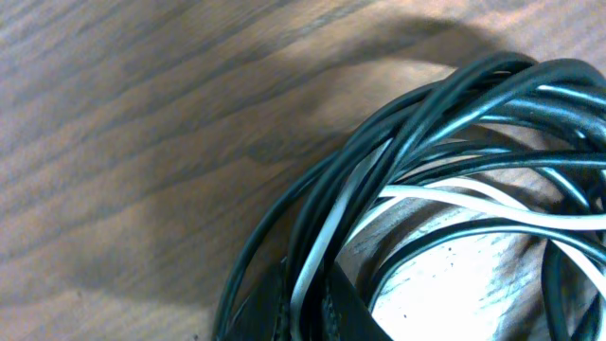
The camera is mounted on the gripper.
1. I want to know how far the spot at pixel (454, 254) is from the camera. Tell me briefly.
The spot at pixel (454, 254) appears at a camera distance of 4.0 inches.
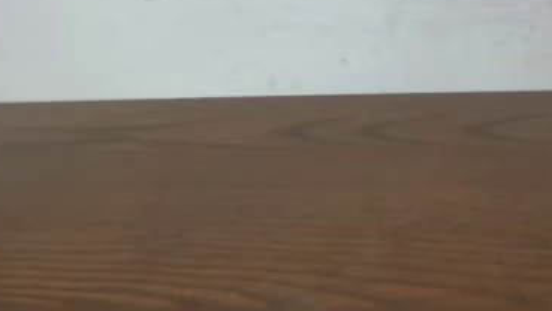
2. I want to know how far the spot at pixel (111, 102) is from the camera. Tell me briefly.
The spot at pixel (111, 102) appears at a camera distance of 25.2 inches.
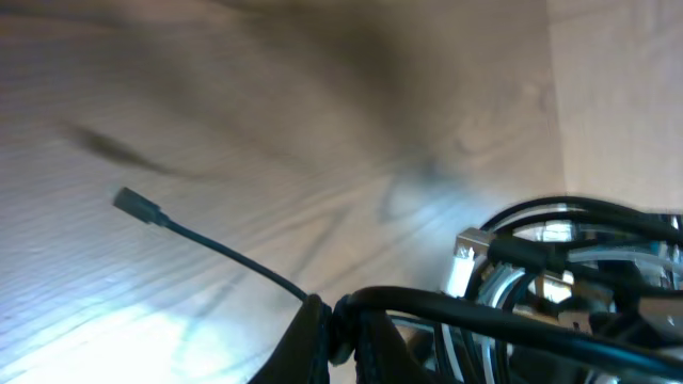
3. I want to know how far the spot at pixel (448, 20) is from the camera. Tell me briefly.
The spot at pixel (448, 20) appears at a camera distance of 17.4 inches.
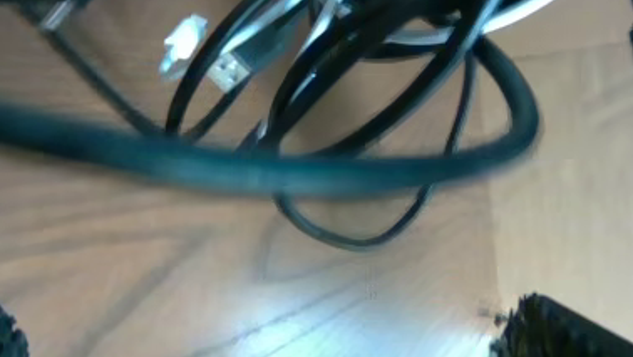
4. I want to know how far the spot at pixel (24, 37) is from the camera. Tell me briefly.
The spot at pixel (24, 37) appears at a camera distance of 7.9 inches.
